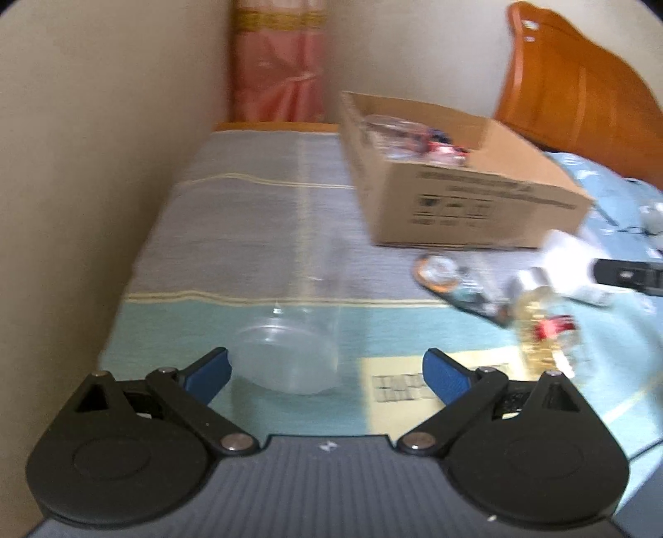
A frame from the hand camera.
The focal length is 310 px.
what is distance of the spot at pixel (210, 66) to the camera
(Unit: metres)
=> 0.494 m
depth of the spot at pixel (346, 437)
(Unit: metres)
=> 0.061 m
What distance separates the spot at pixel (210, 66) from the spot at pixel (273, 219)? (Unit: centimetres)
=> 49.2 cm
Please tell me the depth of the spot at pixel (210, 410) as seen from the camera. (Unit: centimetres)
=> 7.1 cm
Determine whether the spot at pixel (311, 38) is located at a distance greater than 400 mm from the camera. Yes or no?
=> yes
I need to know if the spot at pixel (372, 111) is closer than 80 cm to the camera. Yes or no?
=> yes
